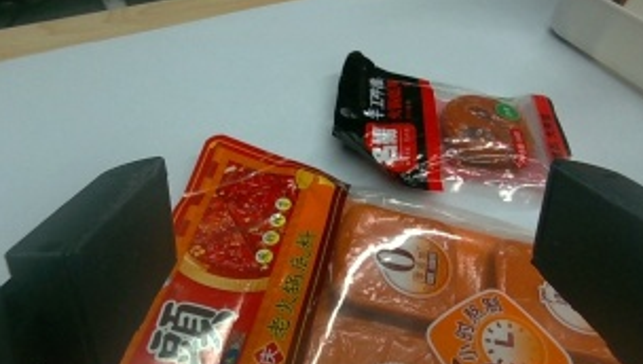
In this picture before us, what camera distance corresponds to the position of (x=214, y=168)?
0.861 ft

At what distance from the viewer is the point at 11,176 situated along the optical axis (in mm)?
257

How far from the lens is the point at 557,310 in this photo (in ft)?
0.68

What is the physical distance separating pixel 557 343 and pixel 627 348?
13.5 centimetres

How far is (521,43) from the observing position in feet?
1.34

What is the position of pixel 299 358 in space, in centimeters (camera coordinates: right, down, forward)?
(-0.9, 7.4, 18.9)

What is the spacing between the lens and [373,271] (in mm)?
217

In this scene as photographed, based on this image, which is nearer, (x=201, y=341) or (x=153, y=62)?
(x=201, y=341)

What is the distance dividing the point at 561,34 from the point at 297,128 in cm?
27.0

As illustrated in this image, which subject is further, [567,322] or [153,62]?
[153,62]

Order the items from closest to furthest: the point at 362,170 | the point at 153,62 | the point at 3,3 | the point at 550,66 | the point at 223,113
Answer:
the point at 362,170 < the point at 223,113 < the point at 153,62 < the point at 550,66 < the point at 3,3

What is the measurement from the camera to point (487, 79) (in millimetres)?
367

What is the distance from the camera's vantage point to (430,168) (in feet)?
0.91

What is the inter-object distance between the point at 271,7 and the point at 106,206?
0.36m

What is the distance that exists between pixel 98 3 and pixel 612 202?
72.50 inches

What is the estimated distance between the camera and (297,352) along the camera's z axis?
190 mm

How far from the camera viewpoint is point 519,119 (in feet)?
0.99

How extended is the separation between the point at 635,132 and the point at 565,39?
0.11 m

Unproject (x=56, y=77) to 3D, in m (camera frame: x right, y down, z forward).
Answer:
(-0.181, -0.071, 0.318)

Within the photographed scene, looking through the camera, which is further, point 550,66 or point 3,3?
point 3,3

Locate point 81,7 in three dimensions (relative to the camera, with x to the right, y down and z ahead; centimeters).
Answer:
(-81.4, -59.1, 158.8)

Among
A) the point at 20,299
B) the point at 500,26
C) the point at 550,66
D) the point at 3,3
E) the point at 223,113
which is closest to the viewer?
the point at 20,299

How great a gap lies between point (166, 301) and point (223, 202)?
6.2cm
